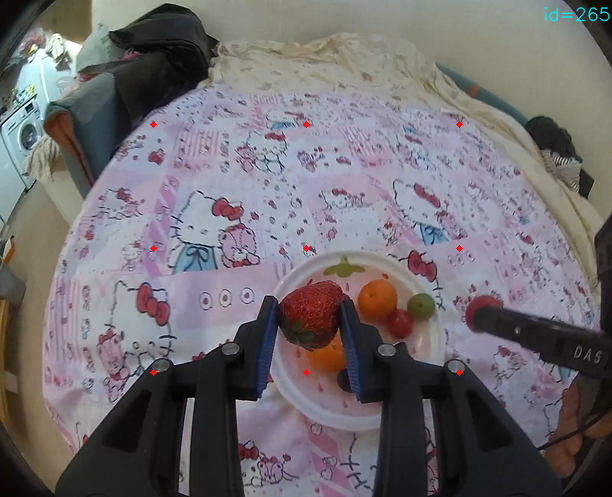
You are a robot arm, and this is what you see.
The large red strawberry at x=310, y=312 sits 11.3 centimeters from the camera.
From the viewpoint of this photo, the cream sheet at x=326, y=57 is 93.9 centimeters away.
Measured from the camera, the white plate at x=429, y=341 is 22.7 centimeters away.
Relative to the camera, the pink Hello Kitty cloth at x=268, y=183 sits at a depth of 33.9 centimeters.
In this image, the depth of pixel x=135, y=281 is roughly 19.9 centimeters.
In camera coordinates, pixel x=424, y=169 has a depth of 42.0 centimeters.
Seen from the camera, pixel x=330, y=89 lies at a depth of 69.7 centimeters.
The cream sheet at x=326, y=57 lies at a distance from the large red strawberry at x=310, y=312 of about 130.7 centimeters.
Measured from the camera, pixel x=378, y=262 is 27.4 centimeters away.
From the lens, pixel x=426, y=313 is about 22.8 centimeters away.
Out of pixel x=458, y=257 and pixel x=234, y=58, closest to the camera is pixel x=458, y=257.
